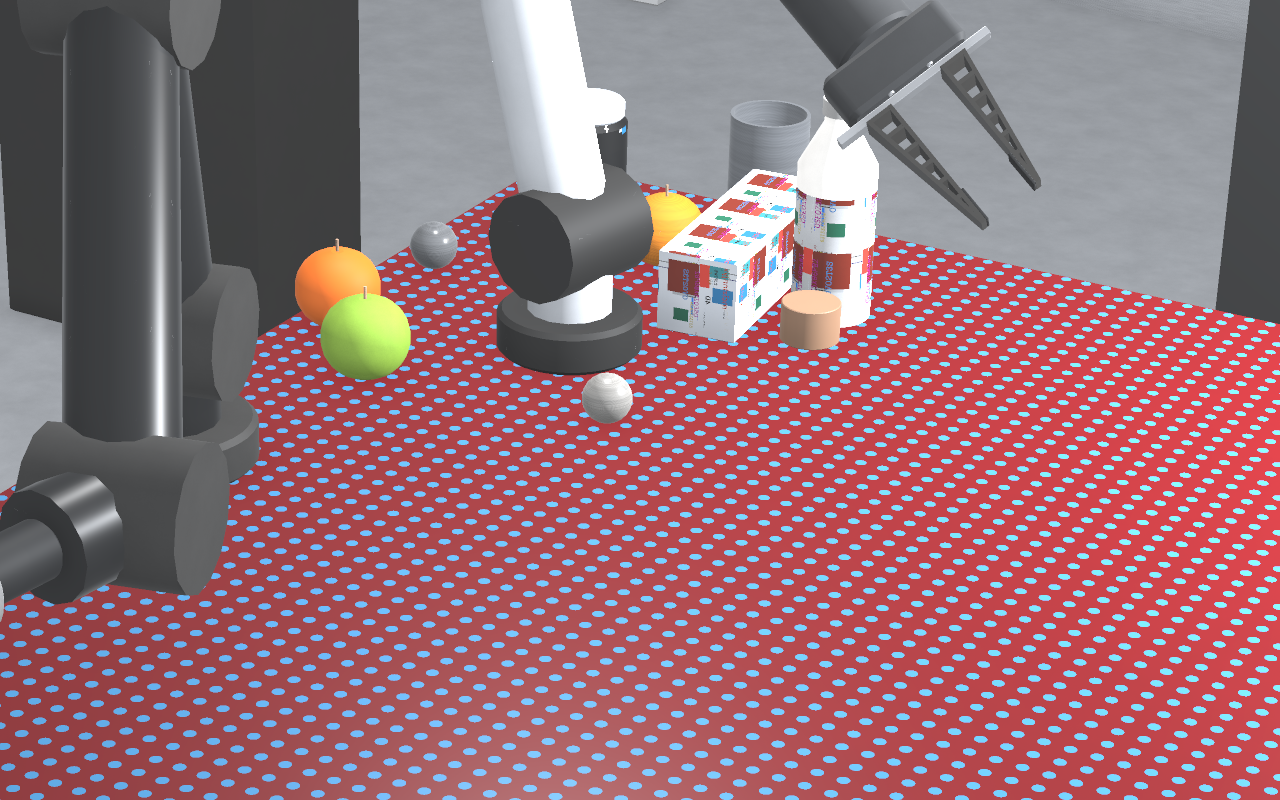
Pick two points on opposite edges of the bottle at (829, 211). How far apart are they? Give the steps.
Actual size ≈ 6.4 cm
Endpoints: (795, 209), (875, 214)
Apparent size = √((875 − 795)² + (214 − 209)²) = 80 px
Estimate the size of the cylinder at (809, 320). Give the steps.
Actual size ≈ 4.8 cm
Endpoints: (780, 320), (840, 320)
Apparent size = 840 − 780 = 60 px
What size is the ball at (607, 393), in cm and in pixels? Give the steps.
Actual size ≈ 3.7 cm
Endpoints: (607, 373), (607, 422)
Apparent size = 422 − 373 = 49 px
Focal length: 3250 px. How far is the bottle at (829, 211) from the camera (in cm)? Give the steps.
Depth = focal length × actual size / apparent size = 3250 × 6.4 / 80 = 260.0 cm
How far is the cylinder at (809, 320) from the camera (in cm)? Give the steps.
Depth = focal length × actual size / apparent size = 3250 × 4.8 / 60 = 260.0 cm
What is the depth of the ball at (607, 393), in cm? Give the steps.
Depth = focal length × actual size / apparent size = 3250 × 3.7 / 49 = 245.4 cm
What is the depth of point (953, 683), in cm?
212.5
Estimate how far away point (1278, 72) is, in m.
3.603
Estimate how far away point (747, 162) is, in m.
2.779
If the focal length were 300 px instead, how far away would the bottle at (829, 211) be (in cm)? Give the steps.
Depth = focal length × actual size / apparent size = 300 × 6.4 / 80 = 24.0 cm
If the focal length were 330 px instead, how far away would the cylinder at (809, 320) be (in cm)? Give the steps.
Depth = focal length × actual size / apparent size = 330 × 4.8 / 60 = 26.4 cm
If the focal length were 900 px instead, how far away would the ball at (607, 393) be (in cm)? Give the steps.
Depth = focal length × actual size / apparent size = 900 × 3.7 / 49 = 68.0 cm
